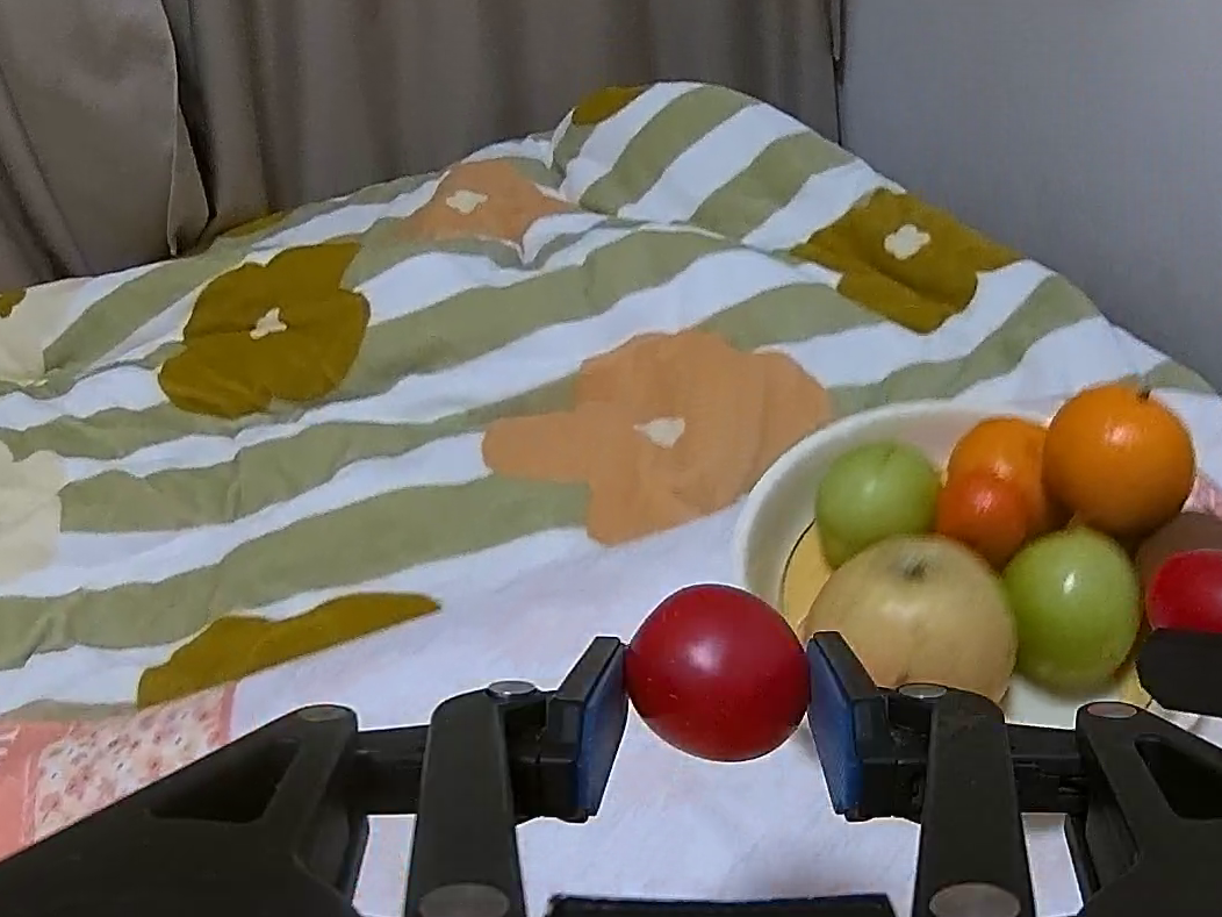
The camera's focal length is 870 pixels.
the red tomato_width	3.2 centimetres
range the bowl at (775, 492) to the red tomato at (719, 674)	22.1 centimetres
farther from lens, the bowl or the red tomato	the bowl
